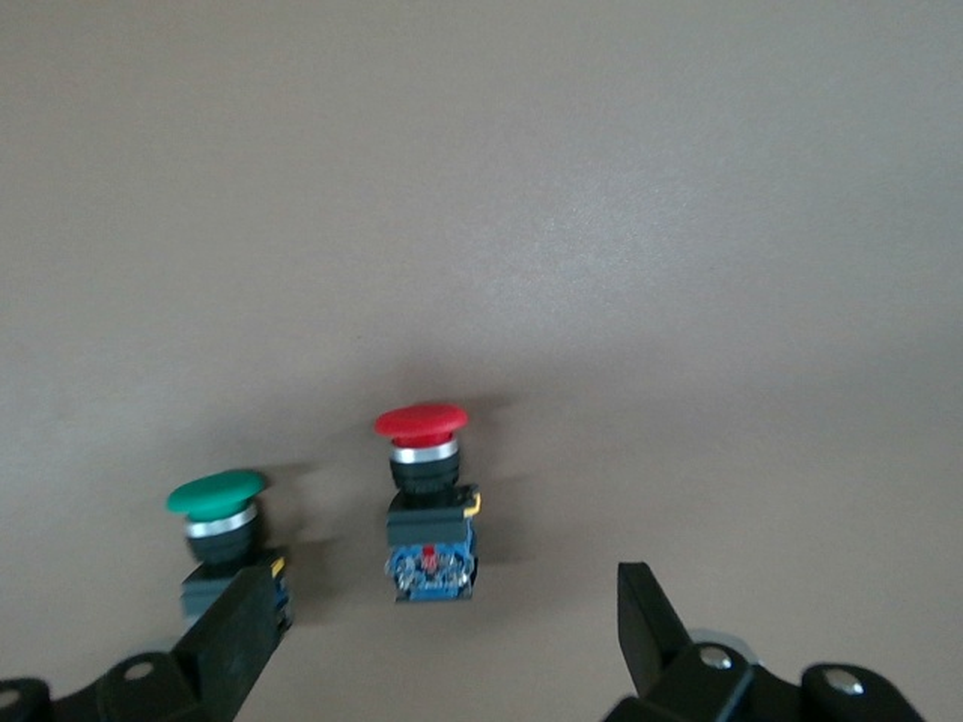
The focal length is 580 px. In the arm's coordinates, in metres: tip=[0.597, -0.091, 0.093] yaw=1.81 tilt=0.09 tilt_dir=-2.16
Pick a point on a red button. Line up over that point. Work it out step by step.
Red button: at (426, 504)
Going straight down, the gripper lands at: (469, 493)
Gap right in the picture ≈ -0.017 m
Gap up in the picture ≈ -0.003 m
Picture right, in the arm's axes = (cos(yaw), sin(yaw)) = (cos(1.81), sin(1.81)) = (-0.237, 0.972)
Picture up, in the arm's axes = (-sin(yaw), cos(yaw)) = (-0.972, -0.237)
Move = gap right × picture right + gap up × picture up = -0.017 × (-0.237, 0.972) + (-0.003) × (-0.972, -0.237) = (0.007, -0.016) m
Goal = tip + move = (0.597, -0.091) + (0.007, -0.016) = (0.604, -0.107) m
Length of the move = √(0.007² + (-0.016)²) = 0.017 m
Lined up to begin with (within 0.02 m)? 0.017 < 0.02, so yes
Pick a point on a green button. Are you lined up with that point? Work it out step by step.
Green button: at (226, 542)
Going straight down, the gripper lands at: (469, 493)
Gap right in the picture ≈ -0.105 m
Gap up in the picture ≈ -0.021 m
Picture right, in the arm's axes = (cos(yaw), sin(yaw)) = (cos(1.81), sin(1.81)) = (-0.237, 0.972)
Picture up, in the arm's axes = (-sin(yaw), cos(yaw)) = (-0.972, -0.237)
Move = gap right × picture right + gap up × picture up = -0.105 × (-0.237, 0.972) + (-0.021) × (-0.972, -0.237) = (0.045, -0.097) m
Goal = tip + move = (0.597, -0.091) + (0.045, -0.097) = (0.642, -0.188) m
Length of the move = √(0.045² + (-0.097)²) = 0.107 m
Lined up (within 0.02 m)? 0.107 ≥ 0.02, so no
